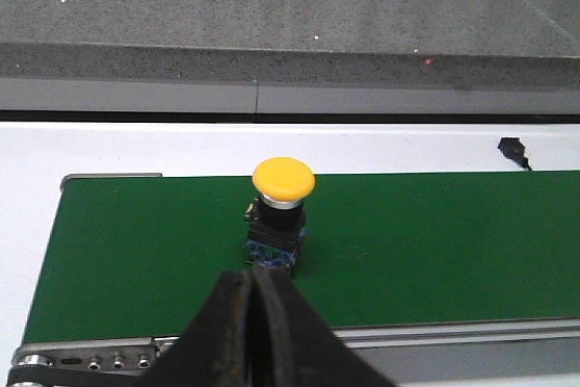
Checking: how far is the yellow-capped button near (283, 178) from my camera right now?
about 0.300 m
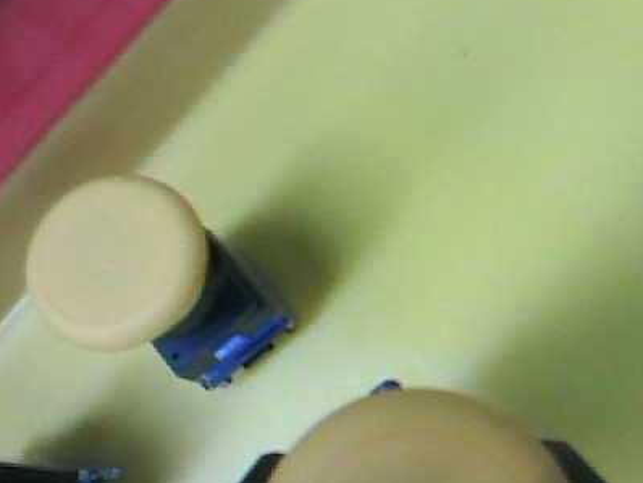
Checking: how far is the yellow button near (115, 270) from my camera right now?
about 0.163 m
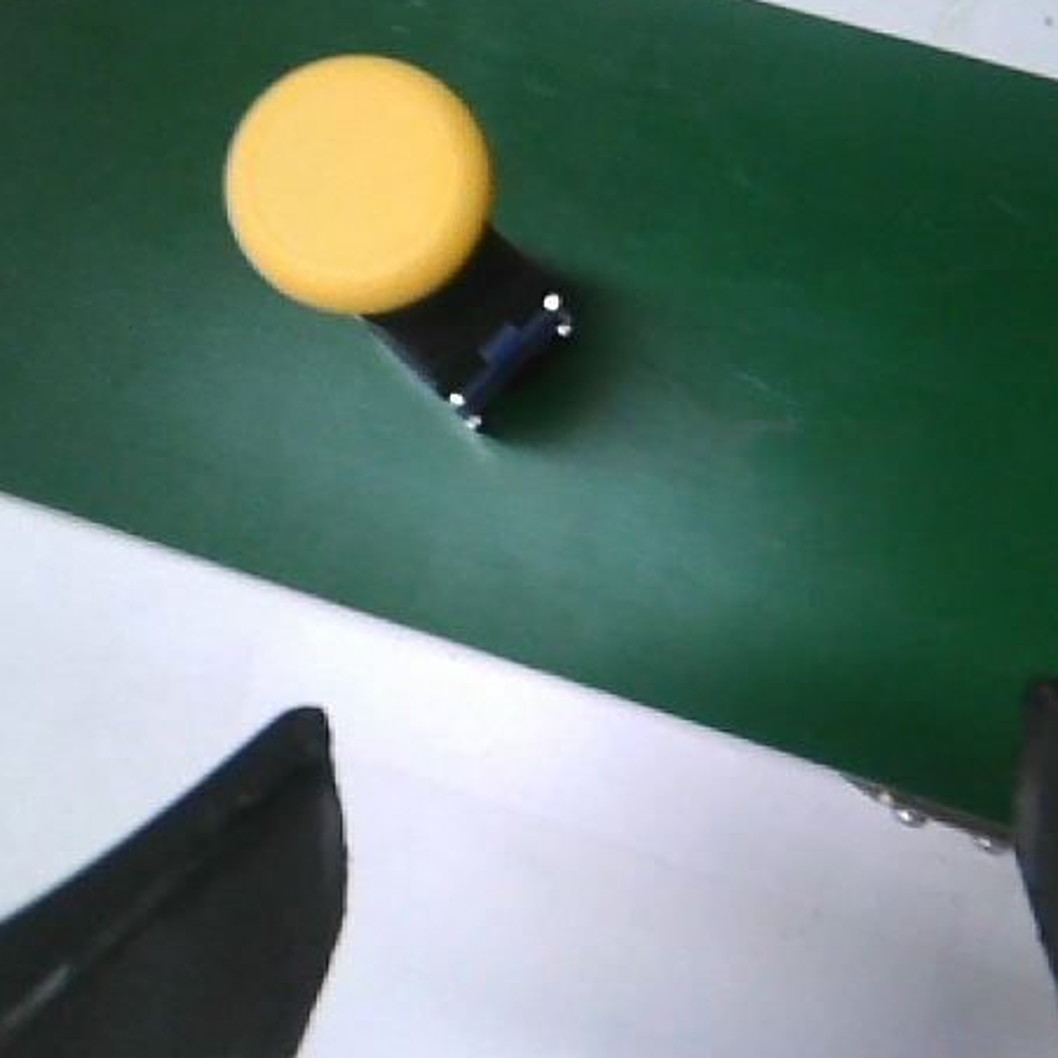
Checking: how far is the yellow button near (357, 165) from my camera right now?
about 0.157 m
